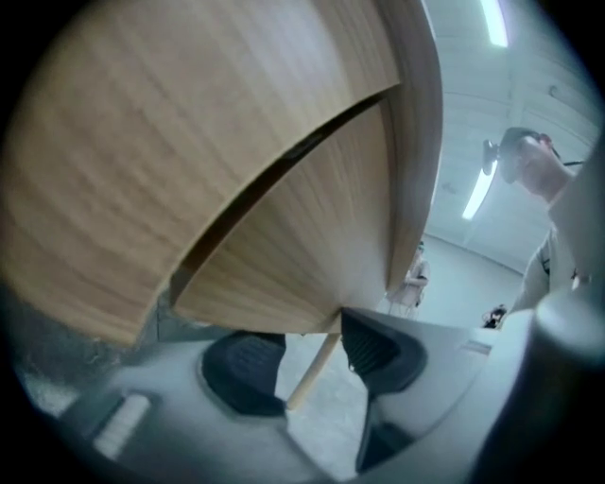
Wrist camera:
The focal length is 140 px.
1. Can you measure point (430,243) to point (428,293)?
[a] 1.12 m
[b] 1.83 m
[a]
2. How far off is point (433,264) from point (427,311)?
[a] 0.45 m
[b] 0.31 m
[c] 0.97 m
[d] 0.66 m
[c]
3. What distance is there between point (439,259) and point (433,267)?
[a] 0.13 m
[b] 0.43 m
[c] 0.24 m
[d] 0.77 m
[c]
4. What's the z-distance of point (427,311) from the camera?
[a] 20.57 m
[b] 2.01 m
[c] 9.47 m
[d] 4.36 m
[b]
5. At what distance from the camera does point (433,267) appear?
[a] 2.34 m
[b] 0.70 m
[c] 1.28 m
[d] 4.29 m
[a]
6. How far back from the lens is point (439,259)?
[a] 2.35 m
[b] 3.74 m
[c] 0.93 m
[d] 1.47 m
[a]
